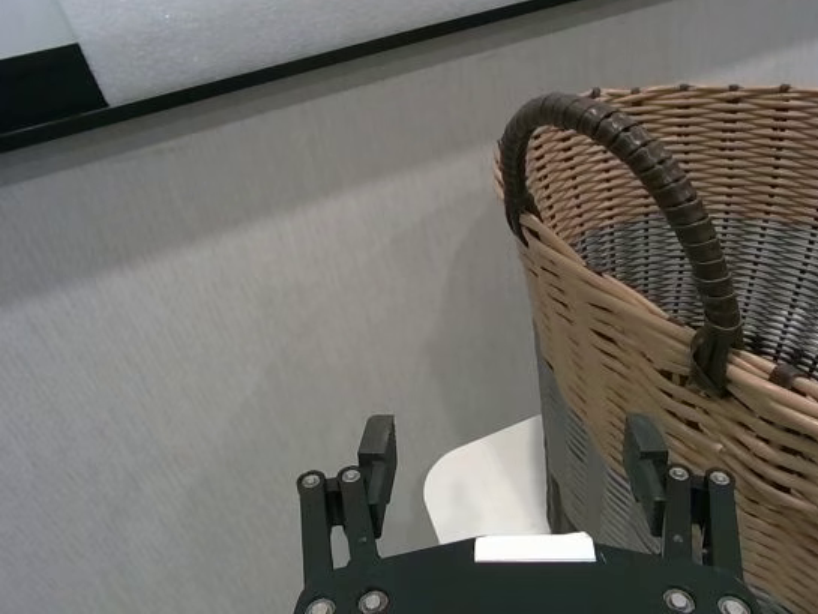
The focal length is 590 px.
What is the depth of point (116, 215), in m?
0.474
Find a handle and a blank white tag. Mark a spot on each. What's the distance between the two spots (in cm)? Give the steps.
Handle: pixel (608, 126), depth ≈ 19.6 cm
Blank white tag: pixel (529, 547), depth ≈ 11.0 cm
Offset across the image ≈ 10.4 cm
Depth offset = 19.6 - 11.0 = 8.6 cm
Straight-line distance = √(offset across the image² + depth offset²) = √(10.4² + 8.6²) = 13.5 cm
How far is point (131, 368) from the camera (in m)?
0.527
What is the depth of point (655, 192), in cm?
19.3
